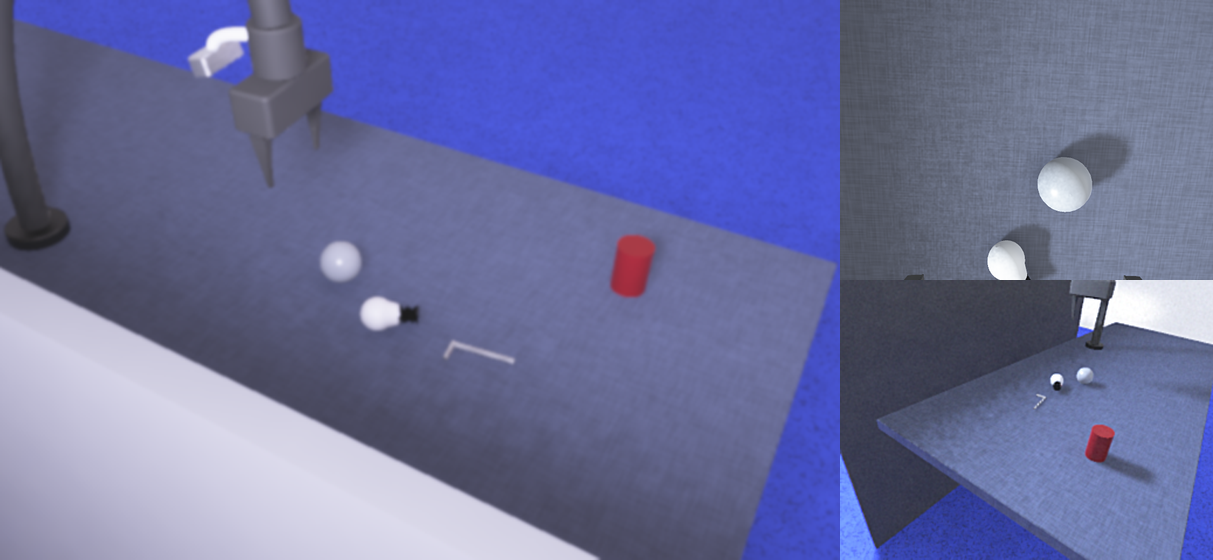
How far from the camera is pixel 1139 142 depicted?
1.065 feet

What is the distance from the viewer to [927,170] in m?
0.32

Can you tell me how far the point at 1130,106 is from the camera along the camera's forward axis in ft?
1.03

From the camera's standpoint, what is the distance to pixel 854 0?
0.28 meters

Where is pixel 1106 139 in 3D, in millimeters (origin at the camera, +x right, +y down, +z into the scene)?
(90, 0, 323)

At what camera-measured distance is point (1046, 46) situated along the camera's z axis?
0.30m

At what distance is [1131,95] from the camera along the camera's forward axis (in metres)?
0.31

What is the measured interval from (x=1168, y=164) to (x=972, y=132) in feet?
0.74

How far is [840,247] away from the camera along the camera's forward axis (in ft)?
1.11

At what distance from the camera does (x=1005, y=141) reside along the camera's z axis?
318 millimetres

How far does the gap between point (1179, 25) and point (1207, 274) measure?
1.004ft

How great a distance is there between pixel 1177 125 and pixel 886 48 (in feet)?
1.06

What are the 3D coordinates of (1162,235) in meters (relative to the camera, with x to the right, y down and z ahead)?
(0.167, 0.116, 0.353)

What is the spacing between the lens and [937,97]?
0.30 m

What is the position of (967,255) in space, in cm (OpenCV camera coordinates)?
(-7.1, 14.1, 34.9)

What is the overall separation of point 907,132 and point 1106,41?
232mm

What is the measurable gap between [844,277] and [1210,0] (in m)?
0.52
